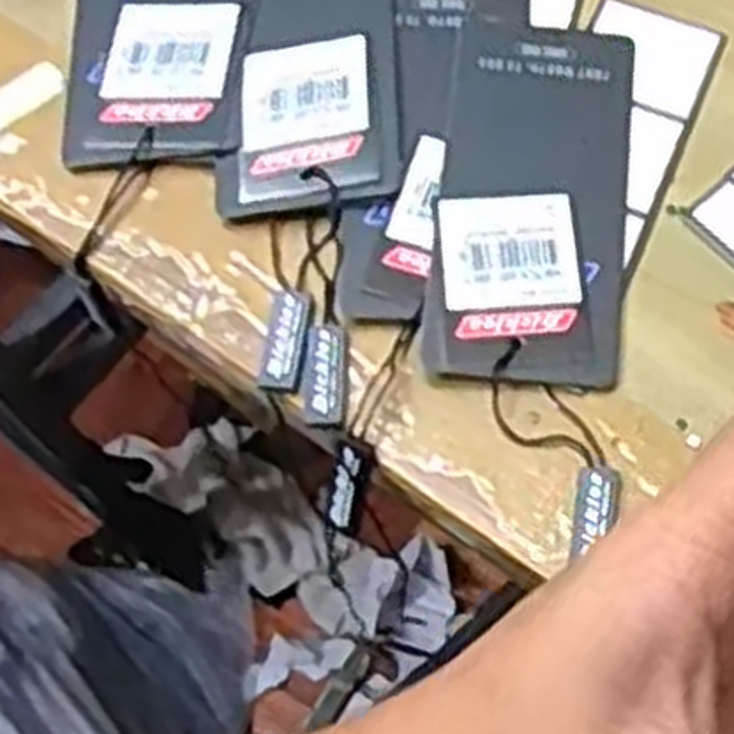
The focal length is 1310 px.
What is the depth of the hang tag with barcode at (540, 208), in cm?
34.8
